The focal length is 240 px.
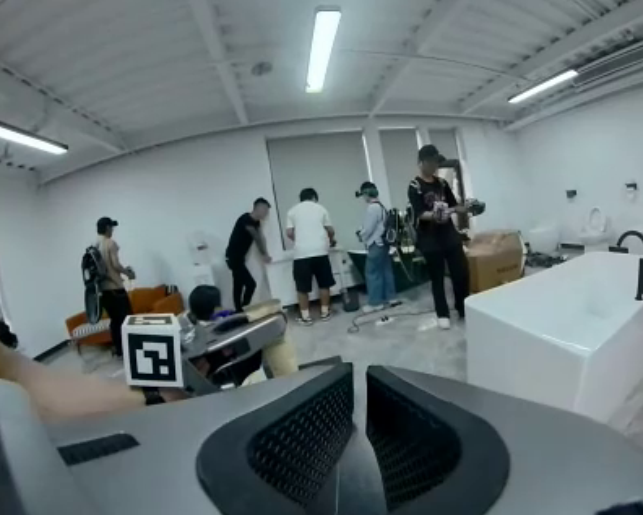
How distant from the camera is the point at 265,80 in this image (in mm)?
2467

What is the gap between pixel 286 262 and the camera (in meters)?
3.163

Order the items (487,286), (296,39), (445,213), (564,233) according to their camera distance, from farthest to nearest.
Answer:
1. (564,233)
2. (487,286)
3. (296,39)
4. (445,213)

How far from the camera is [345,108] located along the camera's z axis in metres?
3.212

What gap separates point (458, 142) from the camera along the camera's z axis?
146.90 inches

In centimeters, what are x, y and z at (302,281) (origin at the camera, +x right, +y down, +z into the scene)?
(-21.5, 27.9, 282.2)

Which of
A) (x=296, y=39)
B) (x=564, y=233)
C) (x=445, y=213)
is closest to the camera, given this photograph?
(x=445, y=213)

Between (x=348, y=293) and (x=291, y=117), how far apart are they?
2.525 meters

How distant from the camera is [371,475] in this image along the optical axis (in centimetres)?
35.1

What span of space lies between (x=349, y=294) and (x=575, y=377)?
2.588m

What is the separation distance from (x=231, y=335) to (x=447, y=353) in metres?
1.839

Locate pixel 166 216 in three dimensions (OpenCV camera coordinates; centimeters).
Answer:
(-223.8, -55.6, 330.6)

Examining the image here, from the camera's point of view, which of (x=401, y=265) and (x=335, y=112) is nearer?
(x=401, y=265)

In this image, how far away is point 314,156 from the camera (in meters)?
3.550

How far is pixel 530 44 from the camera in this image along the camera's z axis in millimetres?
1623

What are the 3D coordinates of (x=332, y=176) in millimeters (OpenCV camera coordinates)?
(142, -1230, 3616)

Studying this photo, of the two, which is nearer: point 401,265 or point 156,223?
point 401,265

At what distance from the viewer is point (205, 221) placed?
11.134 feet

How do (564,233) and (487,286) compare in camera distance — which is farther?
(564,233)

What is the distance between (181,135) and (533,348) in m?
4.134

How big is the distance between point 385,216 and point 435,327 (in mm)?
1293

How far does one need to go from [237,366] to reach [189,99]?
3.351 meters

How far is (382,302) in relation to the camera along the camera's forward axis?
281.3 centimetres
